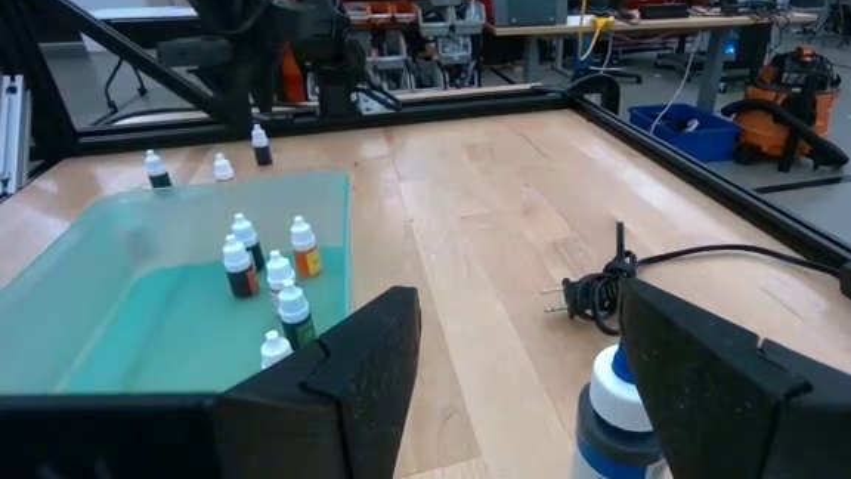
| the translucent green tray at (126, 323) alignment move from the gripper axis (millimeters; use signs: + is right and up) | -265, -138 |
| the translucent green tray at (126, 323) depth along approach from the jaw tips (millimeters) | 199 |
